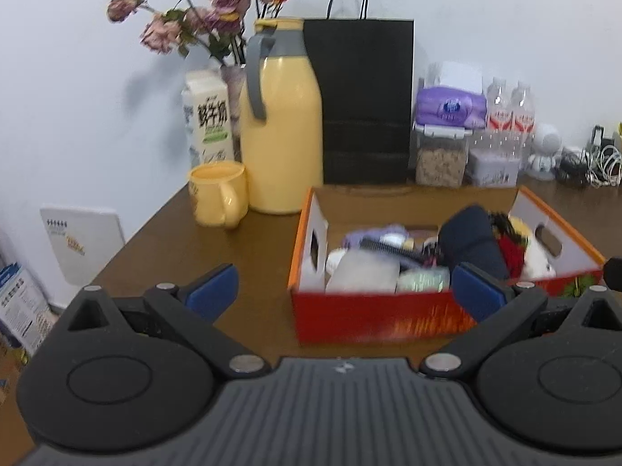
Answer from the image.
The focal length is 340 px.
(1) Suppose the image is mirrored across its vertical midline. Is the milk carton near (x=209, y=120) then left or right of centre?
Solution: Right.
(2) Would panning the wrist camera slightly left bring the milk carton near (x=209, y=120) nearer the image centre?
Solution: Yes.
(3) A horizontal scan of the image sees the folded dark blue umbrella near (x=474, y=242) before the yellow jug near (x=281, y=125). At which edge, right or left, does the scan finish?
Solution: Left.
(4) In this frame rotated by 180 degrees, is the folded dark blue umbrella near (x=474, y=242) to the left or right of the yellow mug near (x=218, y=192)?
Solution: Left.
